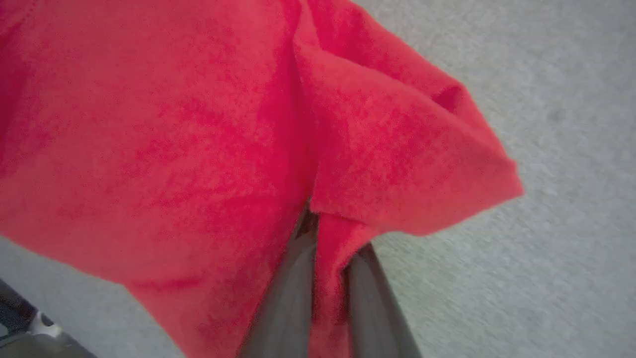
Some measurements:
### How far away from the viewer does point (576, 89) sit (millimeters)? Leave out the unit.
126

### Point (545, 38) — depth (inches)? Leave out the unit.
5

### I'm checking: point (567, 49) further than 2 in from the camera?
Yes

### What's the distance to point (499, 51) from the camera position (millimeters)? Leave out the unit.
121

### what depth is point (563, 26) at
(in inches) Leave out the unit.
5

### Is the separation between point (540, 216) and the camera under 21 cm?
Yes

